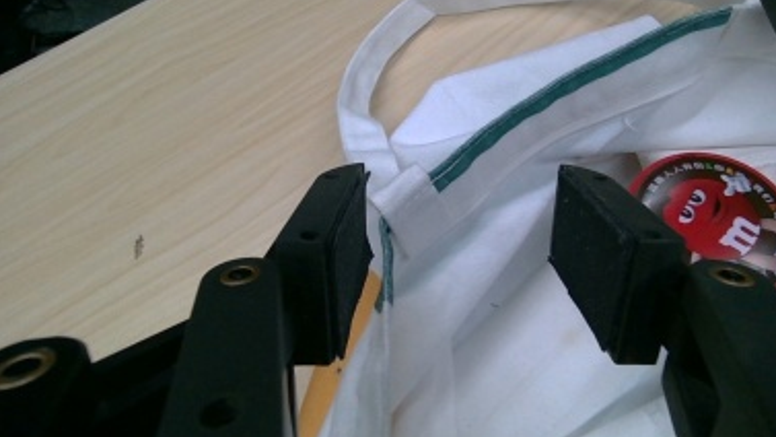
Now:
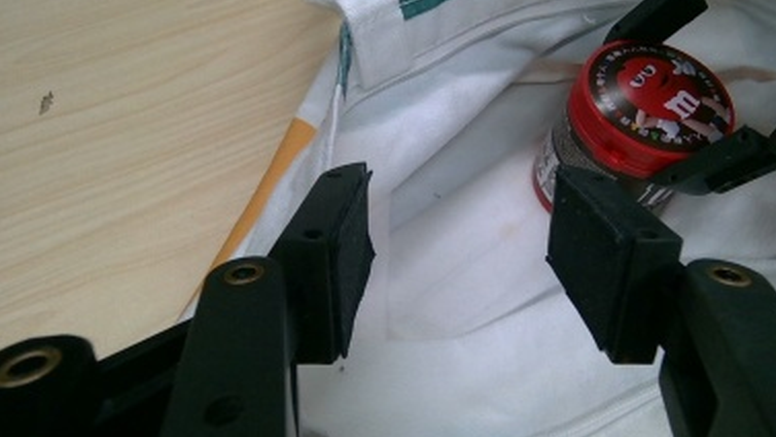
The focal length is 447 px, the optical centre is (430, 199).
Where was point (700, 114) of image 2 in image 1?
[764, 244]
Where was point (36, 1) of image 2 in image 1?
[117, 144]
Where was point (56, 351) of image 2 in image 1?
on the gripper
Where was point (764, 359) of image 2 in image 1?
on the gripper
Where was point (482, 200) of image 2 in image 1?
[539, 306]
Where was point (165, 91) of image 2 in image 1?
[233, 221]
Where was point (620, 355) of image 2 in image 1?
on the gripper
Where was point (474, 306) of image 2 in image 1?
[541, 424]
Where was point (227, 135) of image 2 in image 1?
hidden
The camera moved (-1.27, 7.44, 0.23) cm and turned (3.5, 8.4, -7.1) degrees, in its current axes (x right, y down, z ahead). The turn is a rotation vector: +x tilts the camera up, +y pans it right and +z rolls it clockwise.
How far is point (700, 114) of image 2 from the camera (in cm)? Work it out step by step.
In image 1: (764, 244)
Lens distortion: small
Without the rotation = (764, 244) rotated by (-3.5, -8.4, 7.1) degrees = (665, 300)
Parallax in y = 300 − 114 = 186 px
Pixels from centre = 300 − 199 = 101 px
Depth = (focal length × move down − pixels from centre × move ahead) / parallax = (447 × 7.44 − 101 × 0.23) / 186 = (3325.68 − 23.23) / 186 = 3302.45 / 186 = 17.8 cm
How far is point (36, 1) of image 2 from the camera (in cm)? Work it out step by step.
In image 1: (117, 144)
Lens distortion: small
Without the rotation = (117, 144) rotated by (-3.5, -8.4, 7.1) degrees = (20, 119)
Parallax in y = 119 − 1 = 118 px
Pixels from centre = 119 − 199 = -80 px
Depth = (focal length × move down − pixels from centre × move ahead) / parallax = (447 × 7.44 − (-80) × 0.23) / 118 = (3325.68 − (-18.4)) / 118 = 3344.08 / 118 = 28.3 cm
